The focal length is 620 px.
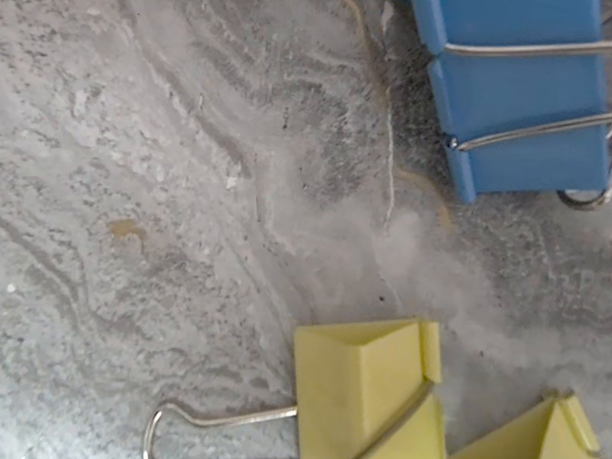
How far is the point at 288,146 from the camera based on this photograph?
14.9 centimetres

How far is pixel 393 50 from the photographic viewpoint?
15.2 cm

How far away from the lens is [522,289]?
0.16m

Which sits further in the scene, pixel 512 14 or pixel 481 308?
pixel 481 308

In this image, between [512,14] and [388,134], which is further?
[388,134]

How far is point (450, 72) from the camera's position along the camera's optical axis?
13.6cm

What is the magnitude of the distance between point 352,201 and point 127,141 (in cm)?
5.6

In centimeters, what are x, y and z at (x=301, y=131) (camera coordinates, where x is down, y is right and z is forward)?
(-2.3, -0.2, 14.9)

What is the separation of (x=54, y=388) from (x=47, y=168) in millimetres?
48

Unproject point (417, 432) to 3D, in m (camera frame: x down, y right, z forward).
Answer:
(0.041, 0.024, 0.141)

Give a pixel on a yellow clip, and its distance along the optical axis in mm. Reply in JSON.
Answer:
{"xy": [365, 429], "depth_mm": 132}

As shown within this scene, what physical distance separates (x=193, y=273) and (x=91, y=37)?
5.8cm

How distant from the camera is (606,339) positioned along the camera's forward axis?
160 millimetres

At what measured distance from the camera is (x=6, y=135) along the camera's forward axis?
14.1 centimetres

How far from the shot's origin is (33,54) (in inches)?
5.55

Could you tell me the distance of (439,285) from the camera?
0.506 feet
